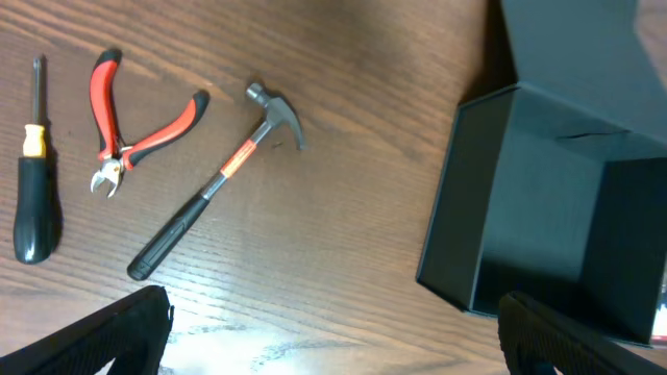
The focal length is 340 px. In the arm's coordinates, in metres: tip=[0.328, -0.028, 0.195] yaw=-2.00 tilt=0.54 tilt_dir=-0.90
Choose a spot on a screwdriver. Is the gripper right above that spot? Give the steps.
Screwdriver: pixel (38, 220)
Going straight down, the gripper lands at: (271, 230)
Offset right in the picture ≈ -0.165 m
Offset up in the picture ≈ 0.011 m
Picture right, in the arm's axes = (cos(yaw), sin(yaw)) = (cos(-2.00), sin(-2.00)) = (-0.416, -0.909)
Picture up, in the arm's axes = (-sin(yaw), cos(yaw)) = (0.909, -0.416)
Move = offset right × picture right + offset up × picture up = -0.165 × (-0.416, -0.909) + 0.011 × (0.909, -0.416) = (0.079, 0.145) m
New position = tip + move = (0.328, -0.028) + (0.079, 0.145) = (0.407, 0.117) m
Length of the move = √(0.079² + 0.145²) = 0.165 m
Lined up (within 0.02 m)? 0.165 ≥ 0.02, so no
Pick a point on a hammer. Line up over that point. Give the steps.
Hammer: pixel (281, 115)
Going straight down, the gripper lands at: (271, 230)
Offset right in the picture ≈ 0.007 m
Offset up in the picture ≈ 0.099 m
Picture right, in the arm's axes = (cos(yaw), sin(yaw)) = (cos(-2.00), sin(-2.00)) = (-0.416, -0.909)
Picture up, in the arm's axes = (-sin(yaw), cos(yaw)) = (0.909, -0.416)
Move = offset right × picture right + offset up × picture up = 0.007 × (-0.416, -0.909) + 0.099 × (0.909, -0.416) = (0.087, -0.048) m
New position = tip + move = (0.328, -0.028) + (0.087, -0.048) = (0.415, -0.076) m
Length of the move = √(0.087² + (-0.048)²) = 0.099 m
Lined up already (within 0.02 m)? 0.099 ≥ 0.02, so no
